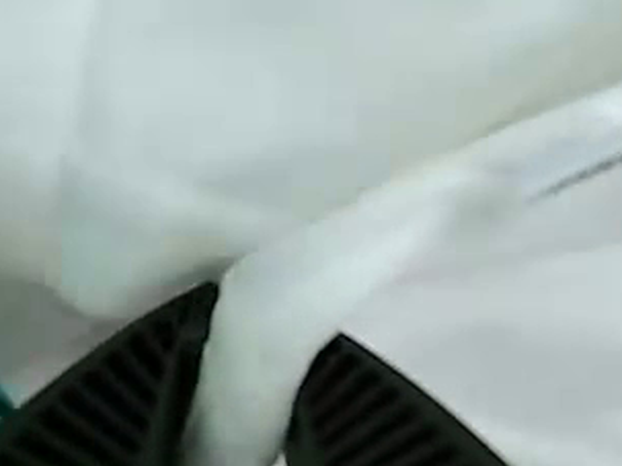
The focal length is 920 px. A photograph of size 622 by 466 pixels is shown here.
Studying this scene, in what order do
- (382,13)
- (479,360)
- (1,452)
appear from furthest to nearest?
(479,360), (382,13), (1,452)

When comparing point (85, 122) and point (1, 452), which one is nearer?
point (1, 452)

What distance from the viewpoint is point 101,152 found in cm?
14.2

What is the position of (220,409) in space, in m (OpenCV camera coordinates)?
(-0.012, 0.024, 0.126)

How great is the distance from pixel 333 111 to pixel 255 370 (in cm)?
4.1

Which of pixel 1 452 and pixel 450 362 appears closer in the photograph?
pixel 1 452

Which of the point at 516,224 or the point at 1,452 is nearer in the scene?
the point at 1,452

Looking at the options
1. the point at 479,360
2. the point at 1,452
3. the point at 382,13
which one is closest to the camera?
the point at 1,452

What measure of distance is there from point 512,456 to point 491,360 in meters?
0.022

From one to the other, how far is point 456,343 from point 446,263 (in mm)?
20

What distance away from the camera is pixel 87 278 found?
15.1cm

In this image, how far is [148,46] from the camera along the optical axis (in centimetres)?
13.5

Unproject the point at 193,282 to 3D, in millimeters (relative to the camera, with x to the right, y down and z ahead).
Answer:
(-19, 8, 151)

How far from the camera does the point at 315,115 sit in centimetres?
14.0

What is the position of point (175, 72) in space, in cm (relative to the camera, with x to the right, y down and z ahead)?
(-2.0, -2.4, 13.7)

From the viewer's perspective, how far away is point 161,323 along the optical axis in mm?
131

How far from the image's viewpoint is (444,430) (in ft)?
0.365

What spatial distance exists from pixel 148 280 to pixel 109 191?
1.6 centimetres

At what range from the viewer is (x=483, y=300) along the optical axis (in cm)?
16.2

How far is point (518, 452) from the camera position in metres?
0.175

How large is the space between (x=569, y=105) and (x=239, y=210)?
0.171ft

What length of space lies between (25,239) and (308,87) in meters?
0.052

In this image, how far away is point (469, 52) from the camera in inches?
5.35
